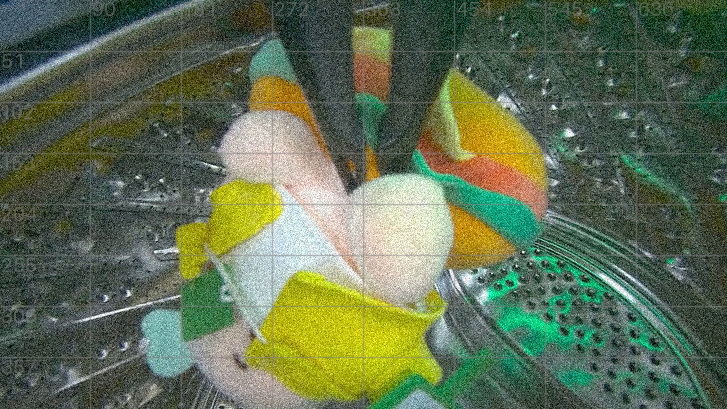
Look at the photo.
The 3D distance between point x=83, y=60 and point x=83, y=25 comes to 1.2cm.
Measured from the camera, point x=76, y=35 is 9.2cm away.
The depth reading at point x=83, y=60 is 9.7cm.
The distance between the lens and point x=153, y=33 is 10.7cm.
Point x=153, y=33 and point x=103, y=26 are 1.6cm apart.
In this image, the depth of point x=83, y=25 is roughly 9.2cm.
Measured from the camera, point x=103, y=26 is 9.6cm away.
